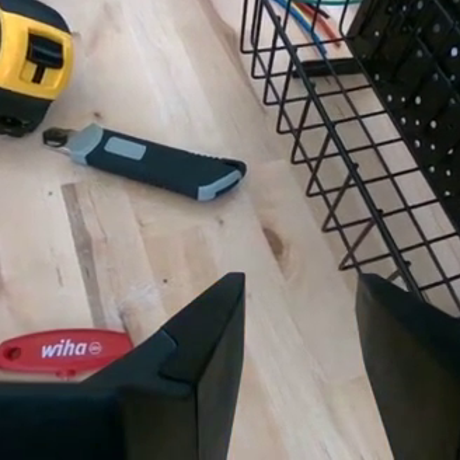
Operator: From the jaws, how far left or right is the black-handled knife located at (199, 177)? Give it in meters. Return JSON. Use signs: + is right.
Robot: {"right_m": -0.055}
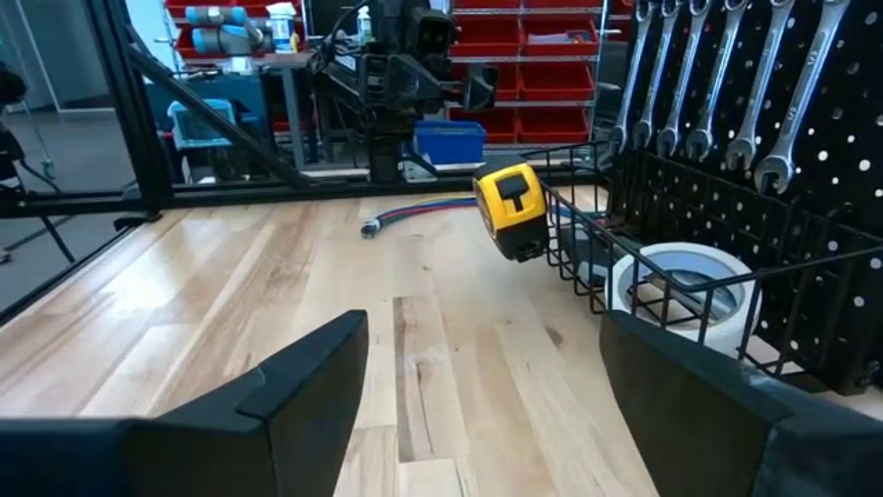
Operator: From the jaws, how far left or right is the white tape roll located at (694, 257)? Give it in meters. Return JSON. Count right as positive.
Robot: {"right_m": 0.183}
